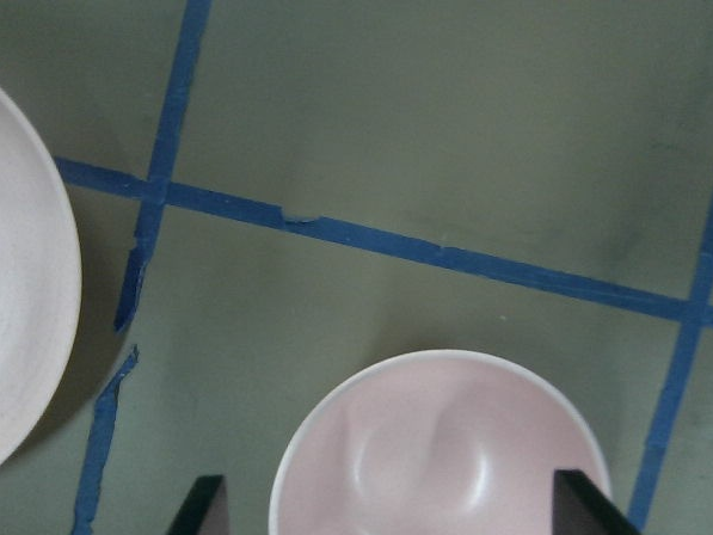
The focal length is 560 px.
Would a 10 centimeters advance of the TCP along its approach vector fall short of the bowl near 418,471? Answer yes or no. No
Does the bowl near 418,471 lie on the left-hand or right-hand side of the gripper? Right
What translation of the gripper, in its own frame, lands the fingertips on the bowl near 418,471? Right: 2.0 centimeters, down: 3.3 centimeters and forward: 8.5 centimeters
